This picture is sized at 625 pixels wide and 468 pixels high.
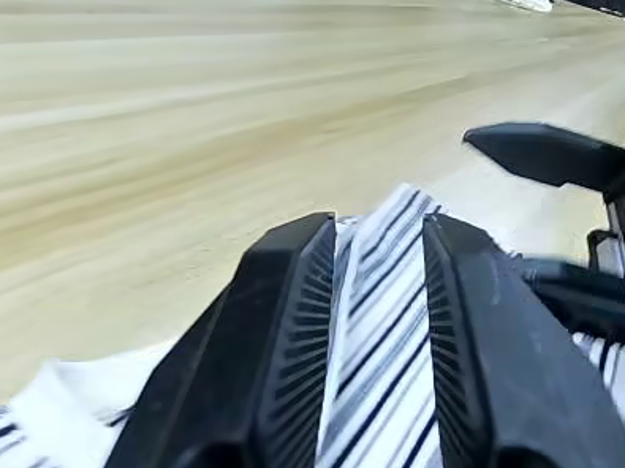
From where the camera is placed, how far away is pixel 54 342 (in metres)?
0.198

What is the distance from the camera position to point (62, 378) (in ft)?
0.612

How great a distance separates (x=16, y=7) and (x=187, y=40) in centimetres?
14.8

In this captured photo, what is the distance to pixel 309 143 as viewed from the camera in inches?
14.62

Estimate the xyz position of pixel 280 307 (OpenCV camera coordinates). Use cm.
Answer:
(-0.4, 1.0, 6.9)

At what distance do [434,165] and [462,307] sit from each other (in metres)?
0.332

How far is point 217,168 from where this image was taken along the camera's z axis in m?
0.319

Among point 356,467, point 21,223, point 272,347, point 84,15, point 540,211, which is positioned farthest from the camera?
point 84,15

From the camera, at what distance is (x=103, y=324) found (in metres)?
0.207

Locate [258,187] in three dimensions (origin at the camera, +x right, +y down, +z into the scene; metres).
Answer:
(-0.033, -0.030, 0.310)

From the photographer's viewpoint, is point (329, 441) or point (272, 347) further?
point (329, 441)

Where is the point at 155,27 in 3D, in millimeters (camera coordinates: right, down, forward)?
(-160, -215, 518)

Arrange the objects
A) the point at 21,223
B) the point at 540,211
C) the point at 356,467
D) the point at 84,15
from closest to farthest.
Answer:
the point at 356,467, the point at 21,223, the point at 540,211, the point at 84,15

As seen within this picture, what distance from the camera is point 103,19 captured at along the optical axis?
19.75 inches

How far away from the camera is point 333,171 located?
34.2cm

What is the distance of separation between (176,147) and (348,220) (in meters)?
0.126

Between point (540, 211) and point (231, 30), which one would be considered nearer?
point (540, 211)

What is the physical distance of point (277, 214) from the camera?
0.946ft

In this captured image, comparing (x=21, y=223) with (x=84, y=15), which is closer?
(x=21, y=223)

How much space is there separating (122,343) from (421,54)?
0.613 metres

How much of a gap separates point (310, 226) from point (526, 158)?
0.149 meters

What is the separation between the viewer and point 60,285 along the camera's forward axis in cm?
22.0
